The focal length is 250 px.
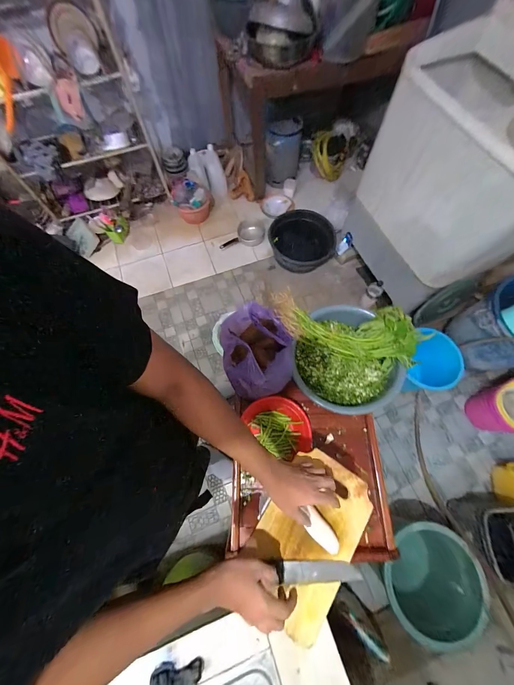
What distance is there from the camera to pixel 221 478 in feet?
4.02

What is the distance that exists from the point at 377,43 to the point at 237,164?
3.643 ft

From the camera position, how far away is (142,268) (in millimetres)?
1650

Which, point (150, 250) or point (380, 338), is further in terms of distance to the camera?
point (150, 250)

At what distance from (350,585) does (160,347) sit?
4.417 feet

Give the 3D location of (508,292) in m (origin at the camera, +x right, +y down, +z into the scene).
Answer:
(1.159, -0.229, 1.139)

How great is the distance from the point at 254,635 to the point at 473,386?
1.57 metres

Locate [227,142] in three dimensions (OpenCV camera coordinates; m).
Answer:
(-0.223, -1.534, 1.900)

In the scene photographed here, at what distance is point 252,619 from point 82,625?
0.23 meters

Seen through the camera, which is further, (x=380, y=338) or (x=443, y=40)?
(x=443, y=40)

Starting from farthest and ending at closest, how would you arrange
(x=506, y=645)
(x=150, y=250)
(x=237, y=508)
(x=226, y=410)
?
(x=150, y=250) → (x=506, y=645) → (x=237, y=508) → (x=226, y=410)

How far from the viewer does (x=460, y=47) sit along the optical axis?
2.676 feet

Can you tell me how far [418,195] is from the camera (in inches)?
43.09

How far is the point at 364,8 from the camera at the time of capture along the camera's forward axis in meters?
1.12

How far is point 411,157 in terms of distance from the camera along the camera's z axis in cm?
106.4

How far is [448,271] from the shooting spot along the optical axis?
1059 mm

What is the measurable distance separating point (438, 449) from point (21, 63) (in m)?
2.71

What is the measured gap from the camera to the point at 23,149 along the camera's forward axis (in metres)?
1.42

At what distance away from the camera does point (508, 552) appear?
1054 mm

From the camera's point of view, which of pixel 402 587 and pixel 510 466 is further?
pixel 510 466

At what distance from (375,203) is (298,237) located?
0.47 m

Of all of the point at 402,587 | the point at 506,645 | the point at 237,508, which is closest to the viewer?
the point at 237,508

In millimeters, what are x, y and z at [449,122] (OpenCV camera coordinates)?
(653, -746, 841)
